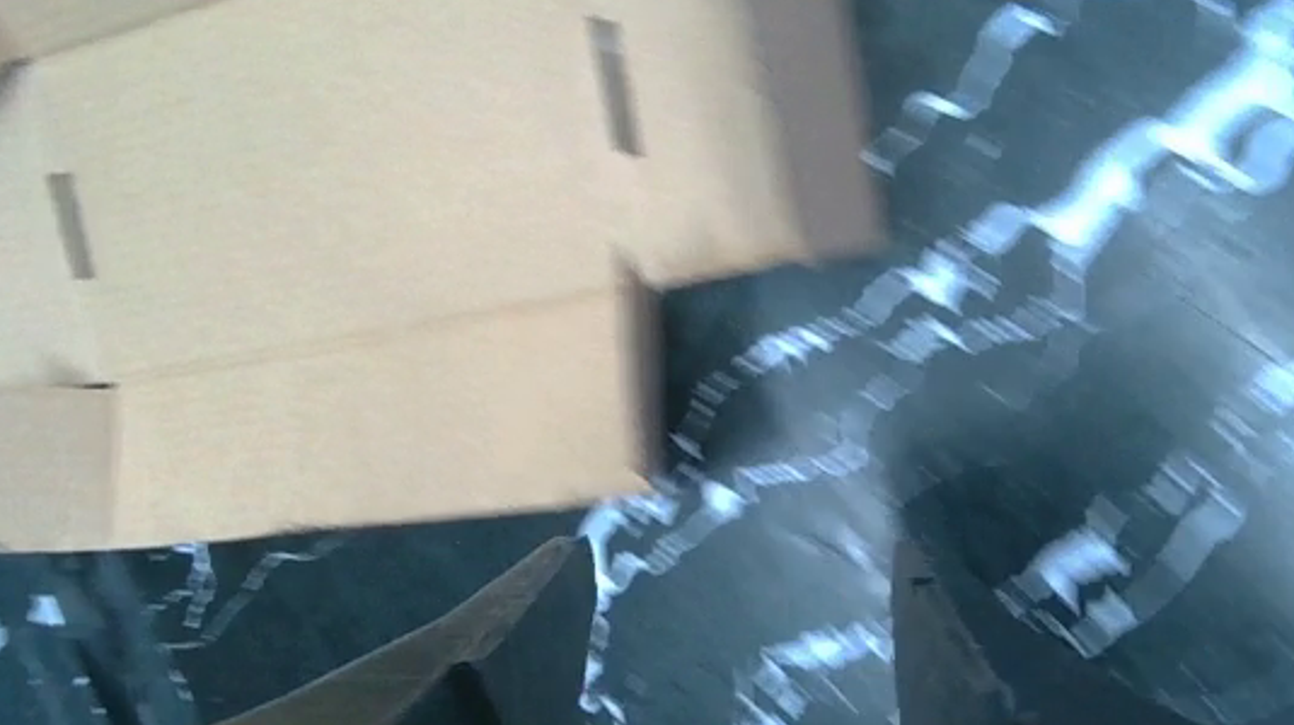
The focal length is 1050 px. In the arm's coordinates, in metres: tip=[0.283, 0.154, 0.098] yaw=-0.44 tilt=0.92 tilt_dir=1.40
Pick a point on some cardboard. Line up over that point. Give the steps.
Cardboard: pixel (257, 199)
Spot straight below the gripper: (875, 518)
Offset right in the picture ≈ -0.162 m
Offset up in the picture ≈ 0.079 m
Picture right, in the arm's axes = (cos(yaw), sin(yaw)) = (cos(-0.44), sin(-0.44)) = (0.905, -0.426)
Picture up, in the arm's axes = (-sin(yaw), cos(yaw)) = (0.426, 0.905)
Move = offset right · picture right + offset up · picture up = -0.162 · (0.905, -0.426) + 0.079 · (0.426, 0.905) = (-0.113, 0.141) m
Goal = tip + move = (0.283, 0.154) + (-0.113, 0.141) = (0.170, 0.295) m
Length of the move = √((-0.113)² + 0.141²) = 0.181 m
Lined up before moving (within 0.02 m)? 0.181 ≥ 0.02, so no
